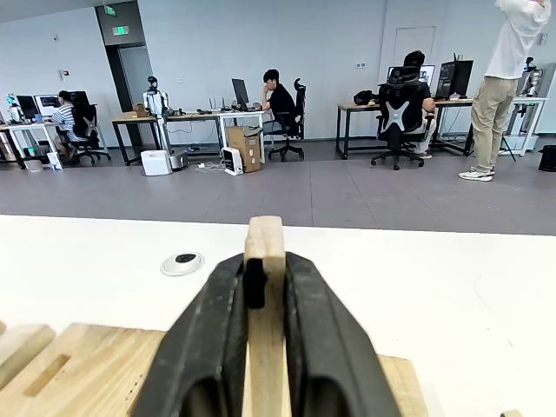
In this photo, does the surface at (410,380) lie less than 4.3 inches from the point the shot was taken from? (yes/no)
No.
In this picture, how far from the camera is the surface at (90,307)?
12.3 inches.
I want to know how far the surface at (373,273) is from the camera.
13.0 inches.
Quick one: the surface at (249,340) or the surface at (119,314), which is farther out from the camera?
The surface at (119,314).
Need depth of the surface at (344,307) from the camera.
2.7 inches.
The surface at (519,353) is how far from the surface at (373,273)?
5.8 inches.
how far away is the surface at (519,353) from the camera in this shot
8.8 inches.
